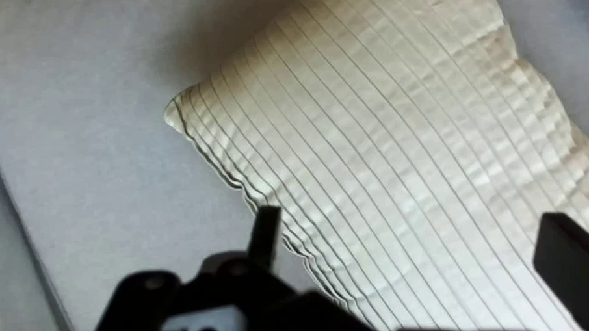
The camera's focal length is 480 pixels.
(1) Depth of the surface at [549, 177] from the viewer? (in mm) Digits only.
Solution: 357
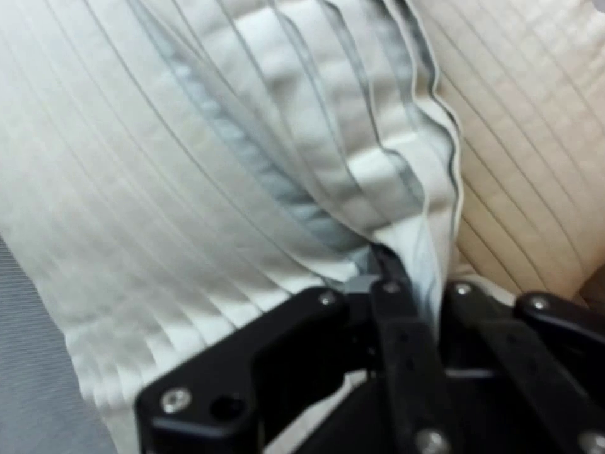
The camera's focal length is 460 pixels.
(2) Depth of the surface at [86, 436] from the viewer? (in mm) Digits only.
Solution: 356
